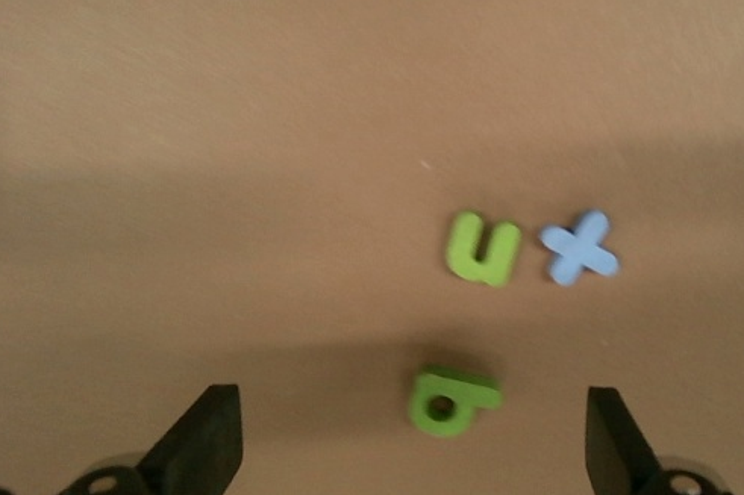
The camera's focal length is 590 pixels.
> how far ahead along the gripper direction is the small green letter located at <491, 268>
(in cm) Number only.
5.1
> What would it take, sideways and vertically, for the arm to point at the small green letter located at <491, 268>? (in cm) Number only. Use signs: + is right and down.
[2.5, -3.3]
